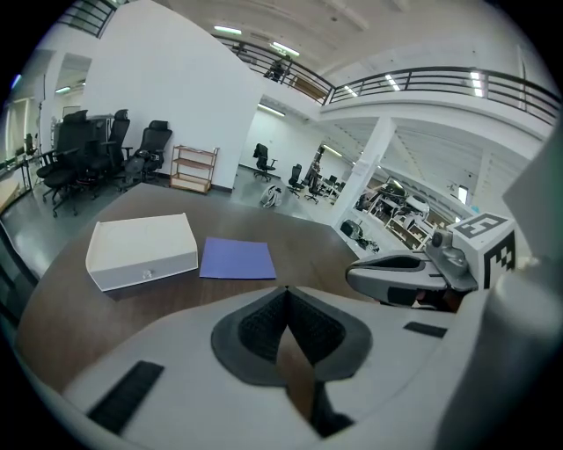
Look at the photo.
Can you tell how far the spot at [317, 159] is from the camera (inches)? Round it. That's 221 inches.
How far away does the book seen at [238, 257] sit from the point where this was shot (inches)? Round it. 15 inches, roughly.
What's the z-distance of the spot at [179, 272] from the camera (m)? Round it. 0.26 meters from the camera.
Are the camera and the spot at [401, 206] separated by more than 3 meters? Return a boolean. false
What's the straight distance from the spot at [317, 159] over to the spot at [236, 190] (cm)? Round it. Roughly 433 centimeters.
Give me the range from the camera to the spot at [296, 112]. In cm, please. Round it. I'd estimate 419 centimeters.
